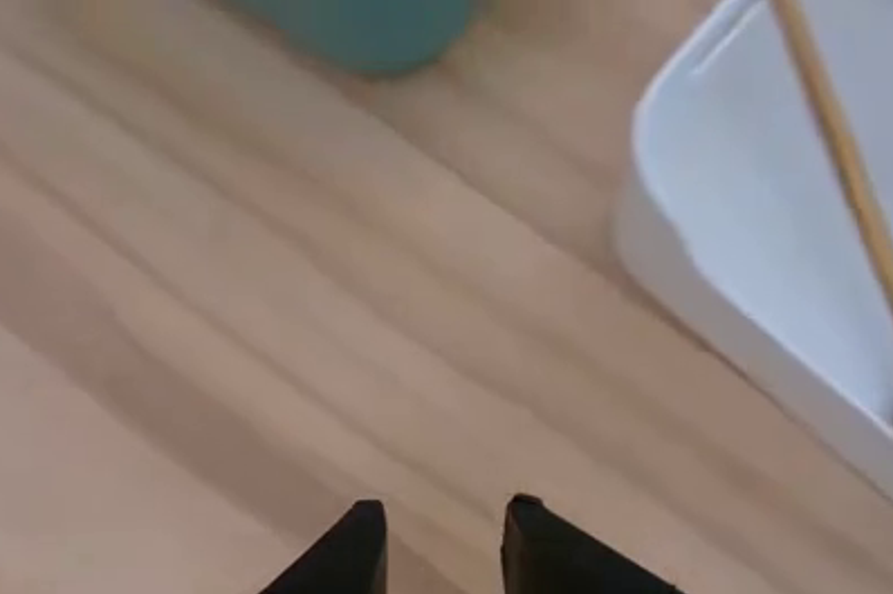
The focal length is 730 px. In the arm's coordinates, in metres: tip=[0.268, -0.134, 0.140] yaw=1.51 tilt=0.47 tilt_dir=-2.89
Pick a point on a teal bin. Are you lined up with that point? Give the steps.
Teal bin: pixel (380, 34)
Spot straight below the gripper: (478, 488)
Offset right in the picture ≈ -0.032 m
Offset up in the picture ≈ 0.154 m
Picture right, in the arm's axes = (cos(yaw), sin(yaw)) = (cos(1.51), sin(1.51)) = (0.061, 0.998)
Picture up, in the arm's axes = (-sin(yaw), cos(yaw)) = (-0.998, 0.061)
Move = offset right × picture right + offset up × picture up = -0.032 × (0.061, 0.998) + 0.154 × (-0.998, 0.061) = (-0.156, -0.023) m
Goal = tip + move = (0.268, -0.134) + (-0.156, -0.023) = (0.112, -0.157) m
Length of the move = √((-0.156)² + (-0.023)²) = 0.158 m
Lined up (within 0.02 m)? 0.158 ≥ 0.02, so no
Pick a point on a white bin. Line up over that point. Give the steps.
White bin: pixel (739, 243)
Spot straight below the gripper: (478, 488)
Offset right in the picture ≈ 0.087 m
Offset up in the picture ≈ 0.081 m
Picture right, in the arm's axes = (cos(yaw), sin(yaw)) = (cos(1.51), sin(1.51)) = (0.061, 0.998)
Picture up, in the arm's axes = (-sin(yaw), cos(yaw)) = (-0.998, 0.061)
Move = offset right × picture right + offset up × picture up = 0.087 × (0.061, 0.998) + 0.081 × (-0.998, 0.061) = (-0.076, 0.092) m
Goal = tip + move = (0.268, -0.134) + (-0.076, 0.092) = (0.192, -0.042) m
Length of the move = √((-0.076)² + 0.092²) = 0.119 m
Lined up before the move (within 0.02 m)? 0.119 ≥ 0.02, so no
